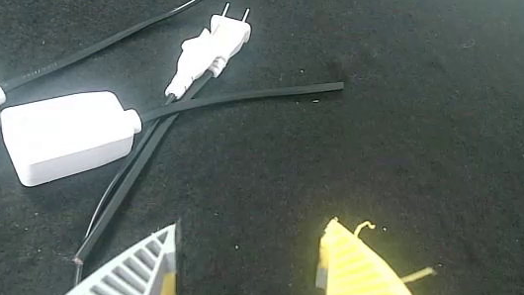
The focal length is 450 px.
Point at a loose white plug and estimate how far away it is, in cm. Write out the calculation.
Pixel: (212, 48)
Edge pixels: (186, 40), (222, 71)
Span in pixels = sqrt((222 - 186)^2 + (71 - 40)^2) = 48 px
True span ≈ 2.6 cm
Distance = focal length * true span / span in pixels = 450 * 2.6 / 48 = 24.4 cm
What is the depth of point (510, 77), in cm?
33.0
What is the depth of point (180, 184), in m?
0.209
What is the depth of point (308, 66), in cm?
27.8
